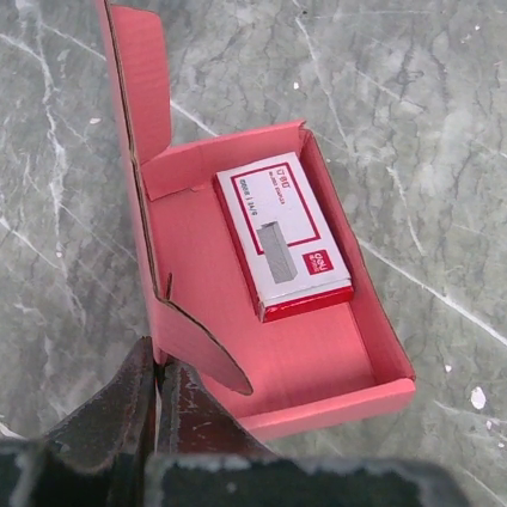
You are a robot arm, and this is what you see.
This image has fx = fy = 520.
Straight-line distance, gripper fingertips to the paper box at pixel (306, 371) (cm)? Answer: 8.1
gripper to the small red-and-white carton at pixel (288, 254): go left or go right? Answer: right
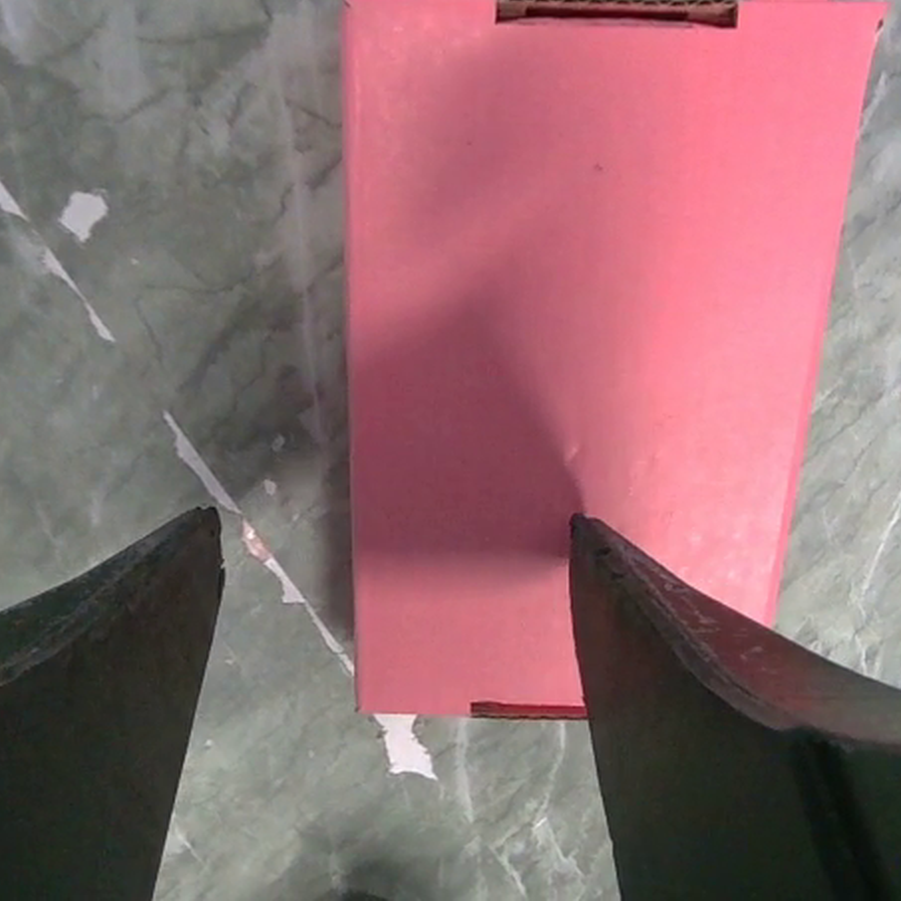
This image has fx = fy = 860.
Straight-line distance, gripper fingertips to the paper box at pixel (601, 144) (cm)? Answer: 7.1
